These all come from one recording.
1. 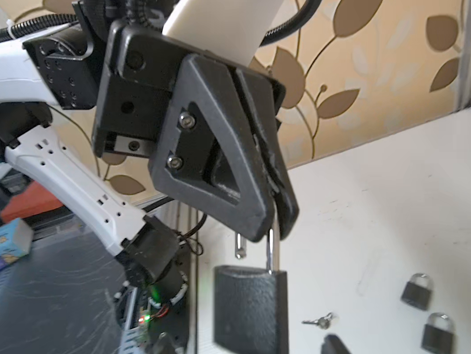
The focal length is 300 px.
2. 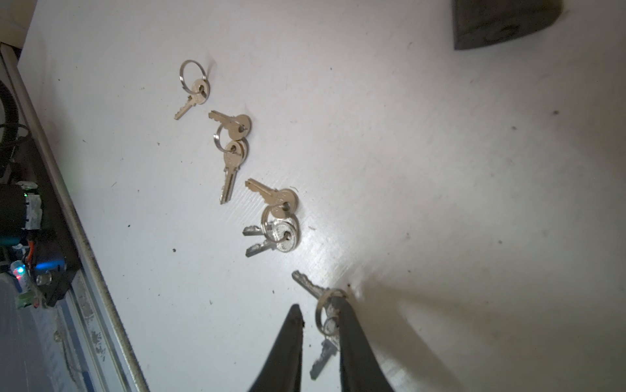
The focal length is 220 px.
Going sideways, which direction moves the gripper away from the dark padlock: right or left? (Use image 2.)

left

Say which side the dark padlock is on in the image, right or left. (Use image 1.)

right

